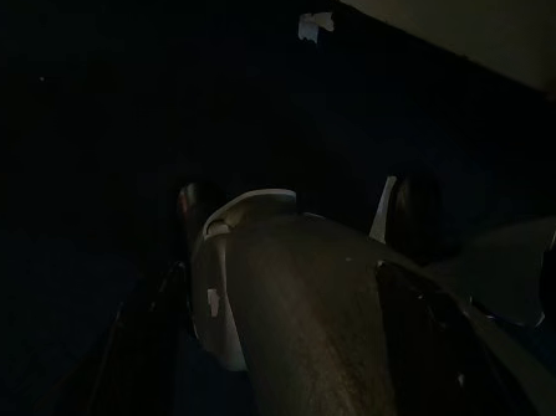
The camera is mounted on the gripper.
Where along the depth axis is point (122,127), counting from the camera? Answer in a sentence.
Point (122,127) sits 24.0 inches from the camera.
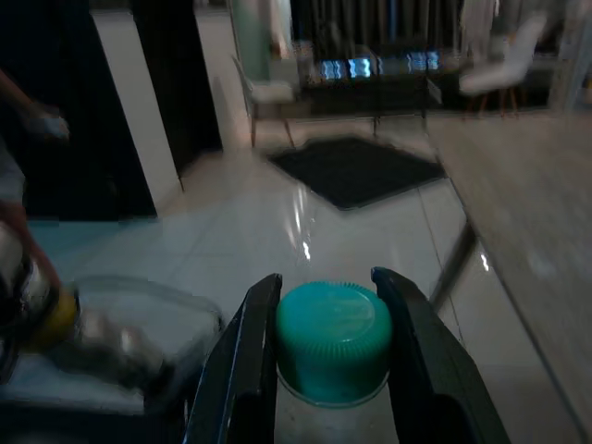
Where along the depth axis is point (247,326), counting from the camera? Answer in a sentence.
Point (247,326) sits 3.3 inches from the camera.
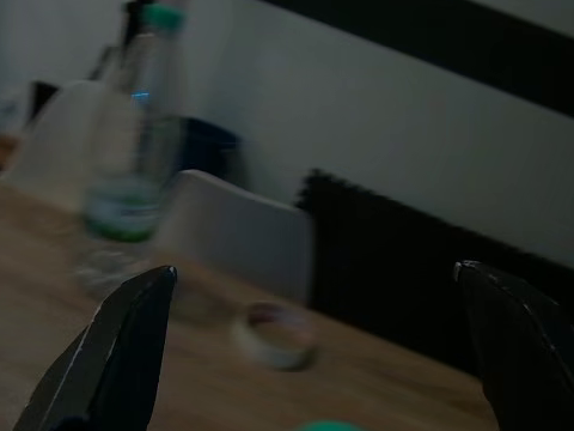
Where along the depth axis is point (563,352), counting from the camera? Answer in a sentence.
Point (563,352) sits 3.0 inches from the camera.
